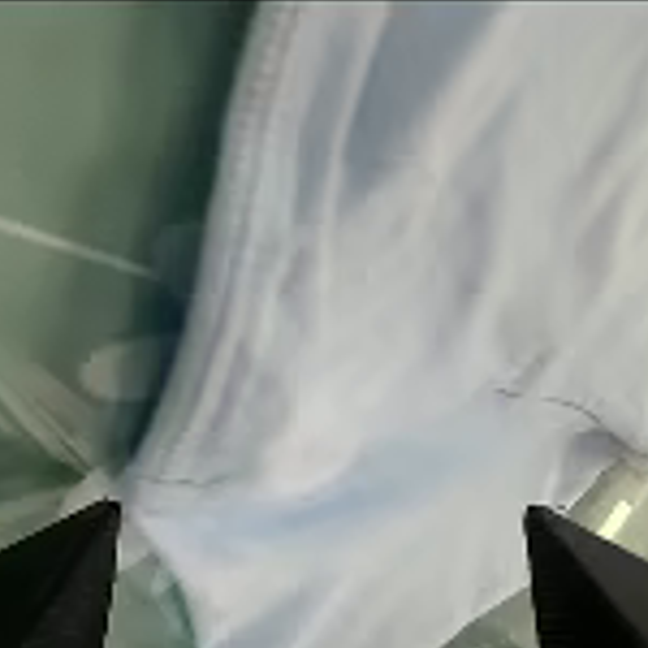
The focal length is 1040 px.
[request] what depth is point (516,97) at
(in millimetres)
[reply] 201
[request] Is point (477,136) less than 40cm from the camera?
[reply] Yes
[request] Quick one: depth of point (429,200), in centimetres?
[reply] 19.8
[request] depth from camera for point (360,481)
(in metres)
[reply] 0.247
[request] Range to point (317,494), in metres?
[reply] 0.234
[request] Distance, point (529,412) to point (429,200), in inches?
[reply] 4.6
